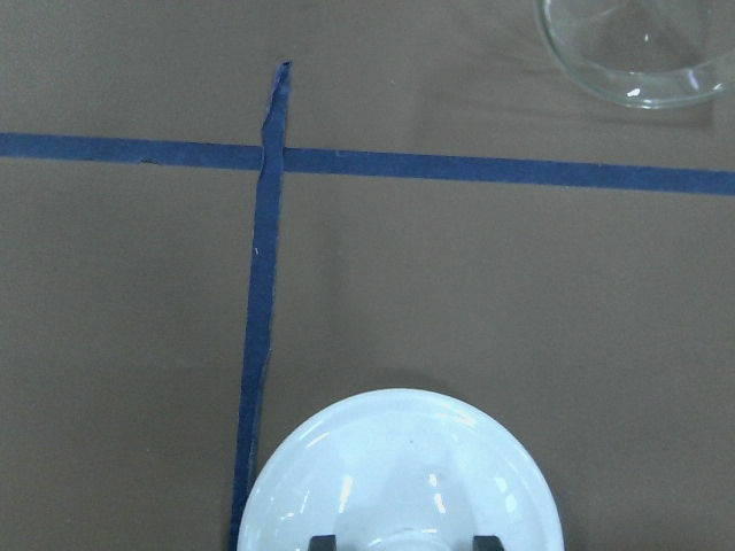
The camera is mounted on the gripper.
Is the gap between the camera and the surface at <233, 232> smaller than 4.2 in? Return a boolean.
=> false
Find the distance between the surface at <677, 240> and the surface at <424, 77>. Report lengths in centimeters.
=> roughly 11.6 cm
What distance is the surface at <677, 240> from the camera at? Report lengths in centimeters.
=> roughly 20.4 cm
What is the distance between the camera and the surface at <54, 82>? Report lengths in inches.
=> roughly 8.2 in
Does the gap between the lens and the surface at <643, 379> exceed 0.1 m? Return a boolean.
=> true
